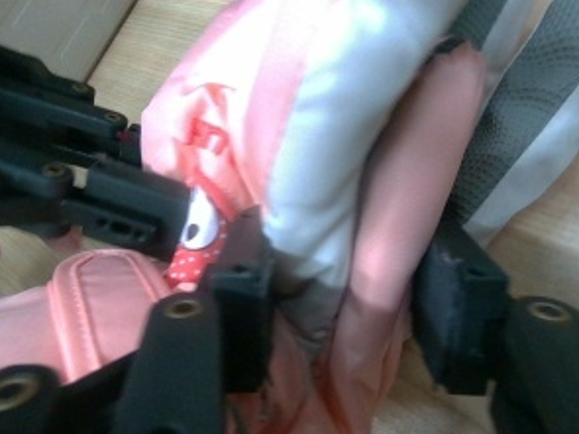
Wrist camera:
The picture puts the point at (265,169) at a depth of 0.08 m.
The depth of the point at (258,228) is 0.08 m.
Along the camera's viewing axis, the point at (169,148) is 0.10 m out.
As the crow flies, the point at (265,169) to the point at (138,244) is 0.04 m.
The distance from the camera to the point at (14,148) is 0.10 m.
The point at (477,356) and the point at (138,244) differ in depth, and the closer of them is the point at (477,356).
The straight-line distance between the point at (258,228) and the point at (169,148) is 0.03 m.
